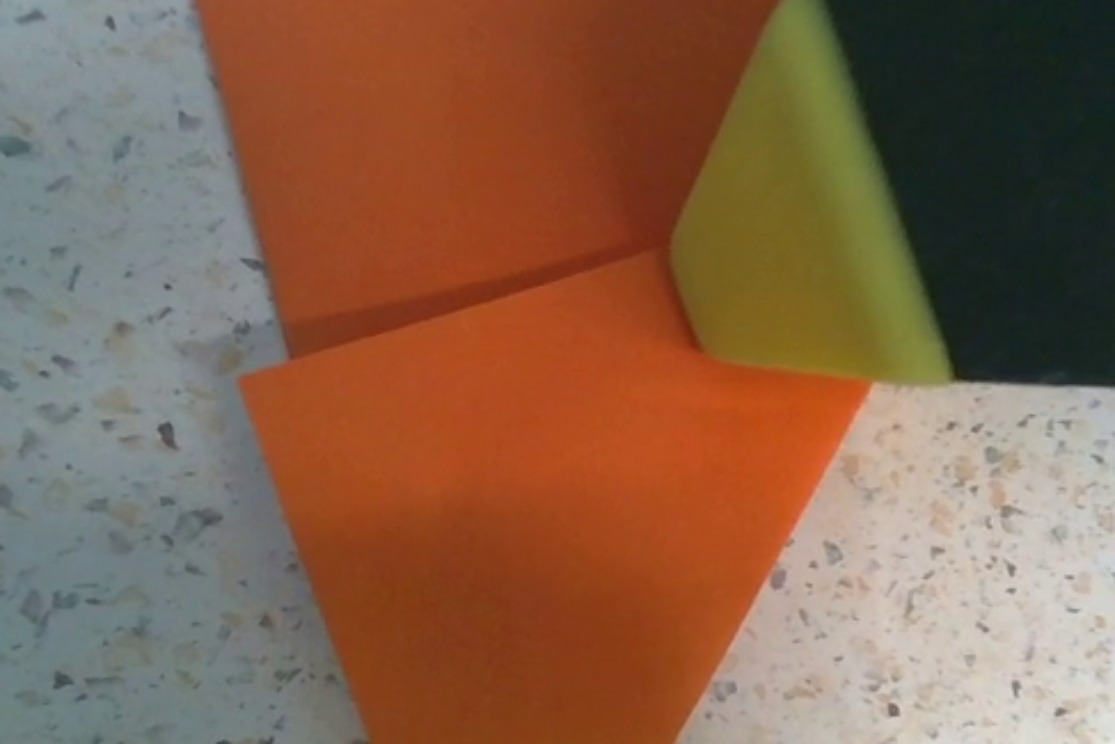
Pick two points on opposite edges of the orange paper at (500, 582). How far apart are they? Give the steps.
True size ~ 6.7 cm
Opposite edges: (263, 449), (699, 693)
Size in pixels = sqrt((699 - 263)**2 + (693 - 449)**2) = 500 px
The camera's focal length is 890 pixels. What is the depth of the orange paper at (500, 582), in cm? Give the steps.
Distance from the camera = focal length * true size / size in pixels = 890 * 6.7 / 500 = 11.9 cm
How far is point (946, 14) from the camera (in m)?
0.07
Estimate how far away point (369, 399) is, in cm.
11.8
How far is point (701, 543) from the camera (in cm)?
12.7
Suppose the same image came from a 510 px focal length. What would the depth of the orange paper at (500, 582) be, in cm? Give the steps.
Distance from the camera = focal length * true size / size in pixels = 510 * 6.7 / 500 = 6.8 cm
